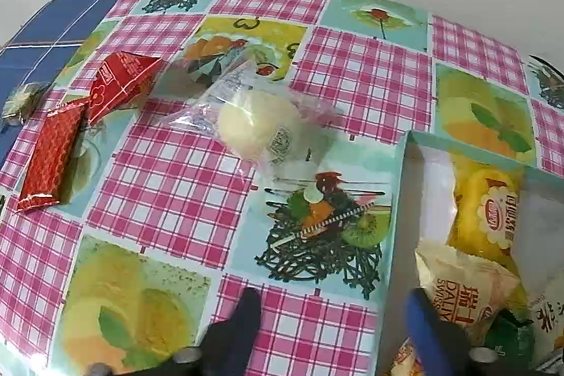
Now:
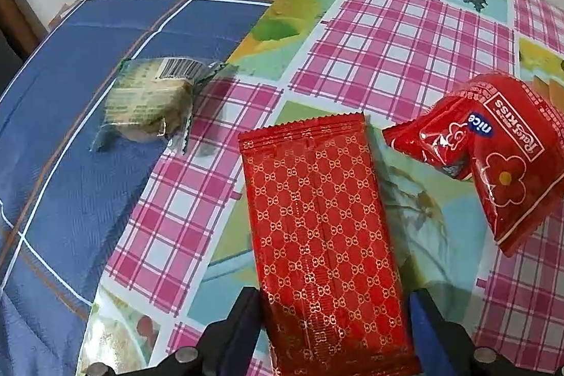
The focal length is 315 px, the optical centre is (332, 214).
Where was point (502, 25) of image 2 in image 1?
[198, 14]
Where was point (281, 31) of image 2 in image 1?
[78, 60]
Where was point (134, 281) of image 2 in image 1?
[3, 182]
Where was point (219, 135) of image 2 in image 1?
[41, 116]
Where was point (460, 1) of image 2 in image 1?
[178, 9]
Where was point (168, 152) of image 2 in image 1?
[24, 127]
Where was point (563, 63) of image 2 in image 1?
[238, 21]
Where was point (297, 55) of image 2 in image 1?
[78, 71]
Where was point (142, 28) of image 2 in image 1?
[27, 68]
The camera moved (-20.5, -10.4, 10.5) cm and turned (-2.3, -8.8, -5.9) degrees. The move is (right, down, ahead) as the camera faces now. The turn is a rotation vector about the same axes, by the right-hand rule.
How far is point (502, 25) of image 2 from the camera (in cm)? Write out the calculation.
Same point in image 1: (198, 14)
Lens distortion: too large to triangulate
Depth ≈ 17.5 cm
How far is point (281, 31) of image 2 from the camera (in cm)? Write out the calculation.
Same point in image 1: (78, 60)
Lens distortion: too large to triangulate
Depth ≈ 17.1 cm
